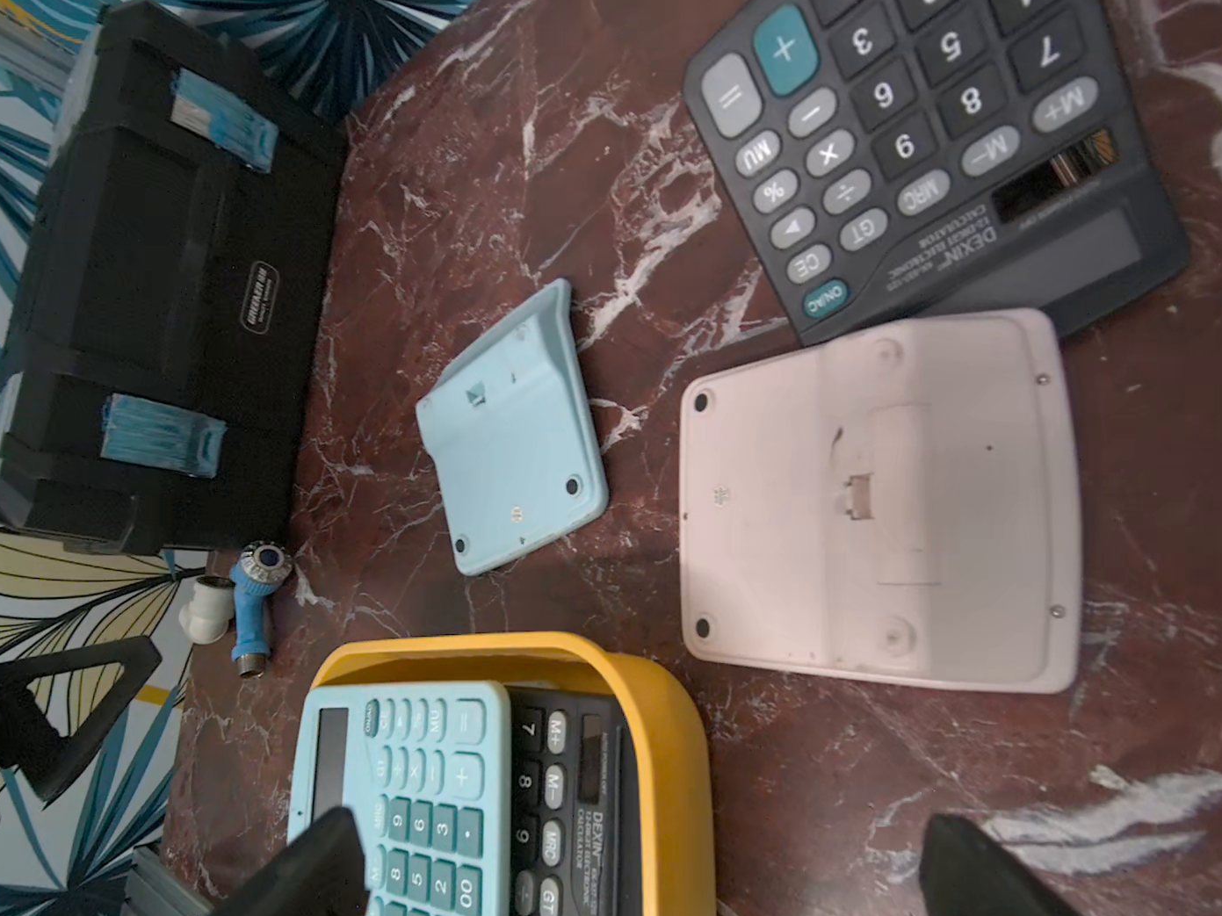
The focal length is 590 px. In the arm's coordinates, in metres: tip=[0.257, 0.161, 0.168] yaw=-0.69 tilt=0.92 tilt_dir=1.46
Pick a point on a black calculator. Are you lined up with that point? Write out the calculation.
Black calculator: pixel (923, 132)
Where the gripper would land if lowered vertically: (891, 757)
Error right in the image ~ 0.044 m
Error up in the image ~ 0.193 m
Image right, in the arm's axes = (cos(yaw), sin(yaw)) = (cos(-0.69), sin(-0.69)) = (0.771, -0.637)
Image up, in the arm's axes = (-sin(yaw), cos(yaw)) = (0.637, 0.771)
Move = error right * image right + error up * image up = 0.044 * (0.771, -0.637) + 0.193 * (0.637, 0.771) = (0.157, 0.121) m
Target = tip + move = (0.257, 0.161) + (0.157, 0.121) = (0.414, 0.282) m
Distance to move = sqrt(0.157**2 + 0.121**2) = 0.198 m
Lined up (within 0.02 m)? 0.198 >= 0.02, so no
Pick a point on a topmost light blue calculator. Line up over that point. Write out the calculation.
Topmost light blue calculator: pixel (401, 753)
Where the gripper would land if lowered vertically: (891, 757)
Error right in the image ~ -0.217 m
Error up in the image ~ -0.008 m
Image right, in the arm's axes = (cos(yaw), sin(yaw)) = (cos(-0.69), sin(-0.69)) = (0.771, -0.637)
Image up, in the arm's axes = (-sin(yaw), cos(yaw)) = (0.637, 0.771)
Move = error right * image right + error up * image up = -0.217 * (0.771, -0.637) + (-0.008) * (0.637, 0.771) = (-0.172, 0.132) m
Target = tip + move = (0.257, 0.161) + (-0.172, 0.132) = (0.085, 0.293) m
Distance to move = sqrt((-0.172)**2 + 0.132**2) = 0.217 m
Lined up before the move (within 0.02 m)? 0.217 >= 0.02, so no
